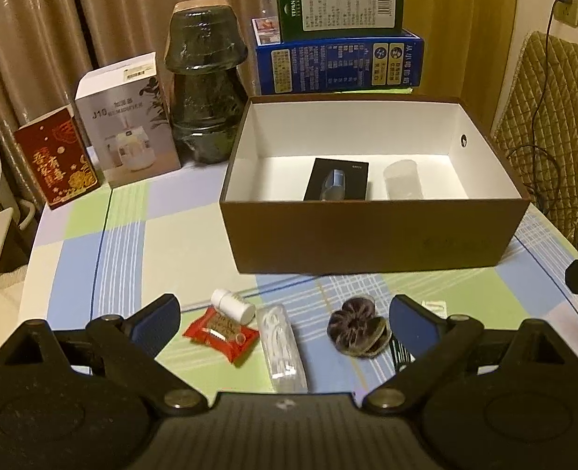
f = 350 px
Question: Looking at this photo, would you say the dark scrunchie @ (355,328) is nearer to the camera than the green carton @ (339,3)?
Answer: yes

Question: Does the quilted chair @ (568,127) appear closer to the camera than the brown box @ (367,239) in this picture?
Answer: no

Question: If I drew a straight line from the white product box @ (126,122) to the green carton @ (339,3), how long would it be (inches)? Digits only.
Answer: 14.6

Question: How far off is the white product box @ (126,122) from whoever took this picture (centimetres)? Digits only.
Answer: 47.8

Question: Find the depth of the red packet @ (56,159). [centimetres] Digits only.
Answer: 46.4

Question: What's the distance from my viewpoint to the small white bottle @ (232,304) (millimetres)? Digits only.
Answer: 369

